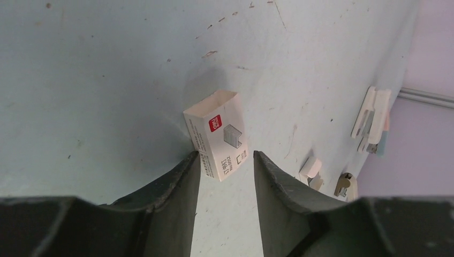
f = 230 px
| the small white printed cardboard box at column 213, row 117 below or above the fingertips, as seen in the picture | above |
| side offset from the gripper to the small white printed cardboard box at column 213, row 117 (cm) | left 0.7 |
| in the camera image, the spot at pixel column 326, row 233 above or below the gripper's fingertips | below |
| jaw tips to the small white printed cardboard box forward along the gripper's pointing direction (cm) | 0.5 |
